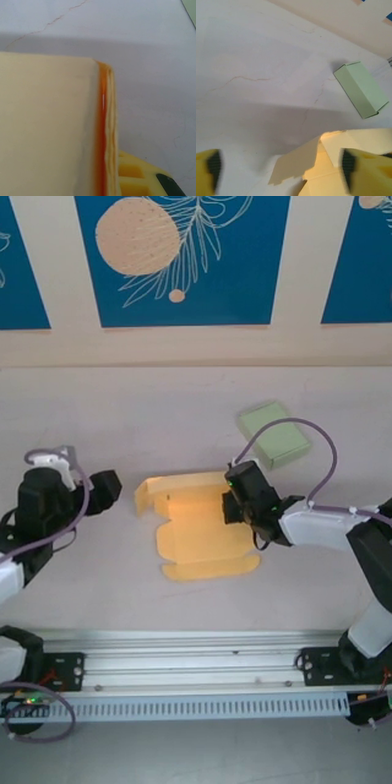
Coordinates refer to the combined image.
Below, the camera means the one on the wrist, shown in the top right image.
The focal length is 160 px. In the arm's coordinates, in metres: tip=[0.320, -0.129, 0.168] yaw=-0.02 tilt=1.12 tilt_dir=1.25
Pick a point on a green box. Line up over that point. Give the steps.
Green box: at (361, 90)
Going straight down, the gripper lands at: (218, 182)
Gap right in the image ≈ 0.304 m
Gap up in the image ≈ 0.218 m
Image right, in the arm's axes = (cos(yaw), sin(yaw)) = (cos(-0.02), sin(-0.02)) = (1.000, -0.020)
Image up, in the arm's axes = (-sin(yaw), cos(yaw)) = (0.020, 1.000)
Move = gap right × image right + gap up × image up = 0.304 × (1.000, -0.020) + 0.218 × (0.020, 1.000) = (0.308, 0.212) m
New position = tip + move = (0.320, -0.129) + (0.308, 0.212) = (0.628, 0.083) m
Distance to move = √(0.308² + 0.212²) = 0.374 m
Lined up before moving (within 0.02 m)? 0.374 ≥ 0.02, so no
